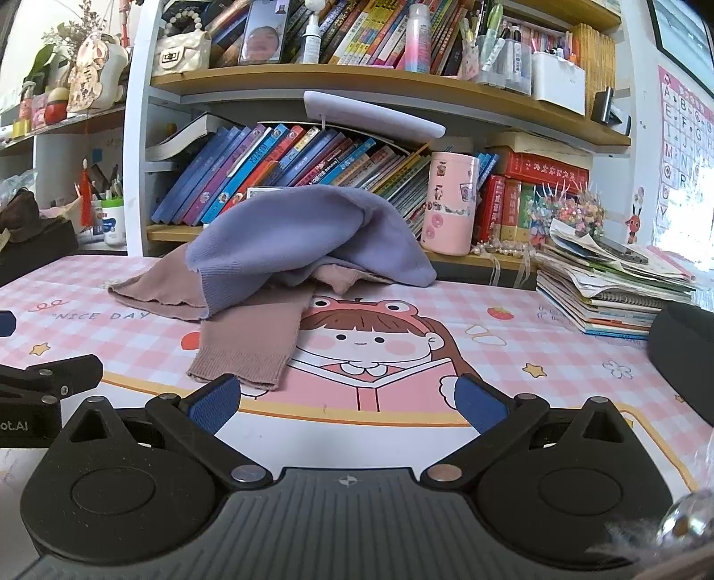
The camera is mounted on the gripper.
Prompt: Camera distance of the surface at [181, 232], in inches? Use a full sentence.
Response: From the lens, the surface at [181, 232] is about 21.5 in away.

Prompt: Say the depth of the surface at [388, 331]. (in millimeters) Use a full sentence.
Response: The camera sees the surface at [388, 331] at a depth of 341 mm.

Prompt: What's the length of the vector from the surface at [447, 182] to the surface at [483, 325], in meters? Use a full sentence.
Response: The vector from the surface at [447, 182] to the surface at [483, 325] has a length of 0.237 m.

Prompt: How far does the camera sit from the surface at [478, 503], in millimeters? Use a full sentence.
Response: The surface at [478, 503] has a depth from the camera of 46 mm.

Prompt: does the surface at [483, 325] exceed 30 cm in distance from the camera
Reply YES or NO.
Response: YES

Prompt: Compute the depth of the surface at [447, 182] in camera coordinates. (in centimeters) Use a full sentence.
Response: The estimated depth of the surface at [447, 182] from the camera is 47.5 cm.

